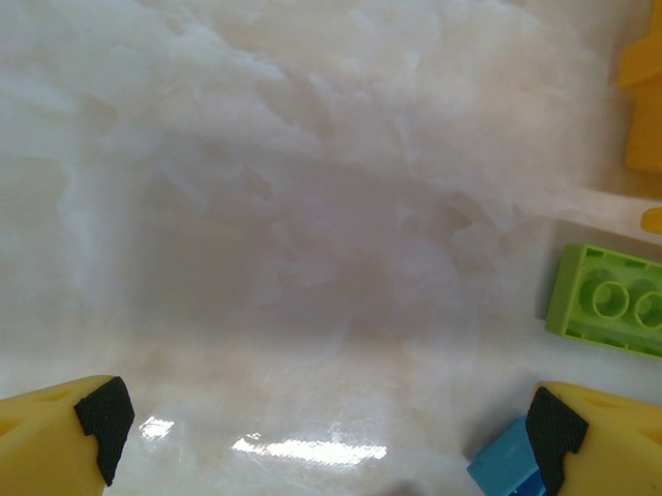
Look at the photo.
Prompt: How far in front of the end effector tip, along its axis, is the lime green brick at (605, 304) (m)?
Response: approx. 0.047 metres

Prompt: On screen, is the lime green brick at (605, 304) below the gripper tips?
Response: no

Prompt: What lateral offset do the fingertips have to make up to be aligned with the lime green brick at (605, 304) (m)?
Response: right 0.095 metres

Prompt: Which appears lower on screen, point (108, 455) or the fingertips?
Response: point (108, 455)

